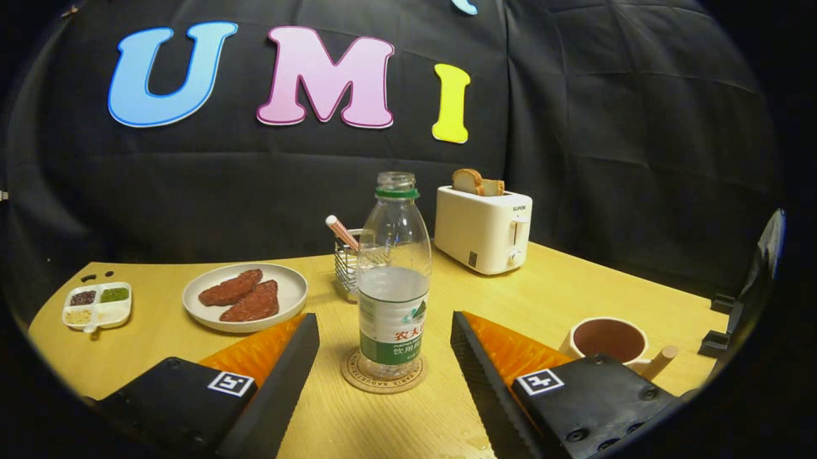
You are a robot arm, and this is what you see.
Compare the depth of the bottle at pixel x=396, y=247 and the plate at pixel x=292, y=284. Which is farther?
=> plate
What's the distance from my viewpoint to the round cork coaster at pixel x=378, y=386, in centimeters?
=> 20.9
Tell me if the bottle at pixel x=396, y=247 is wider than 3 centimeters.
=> Yes.
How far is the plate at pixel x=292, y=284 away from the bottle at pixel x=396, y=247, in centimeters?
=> 31.2
